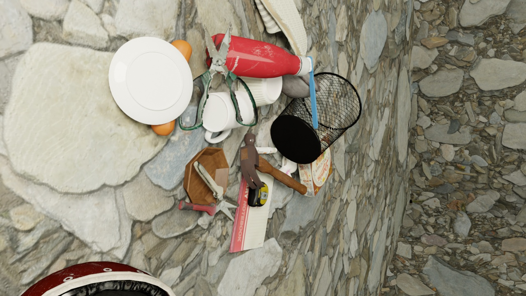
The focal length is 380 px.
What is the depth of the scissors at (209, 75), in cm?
67.2
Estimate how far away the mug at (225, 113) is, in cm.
75.0
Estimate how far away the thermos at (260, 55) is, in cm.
76.7
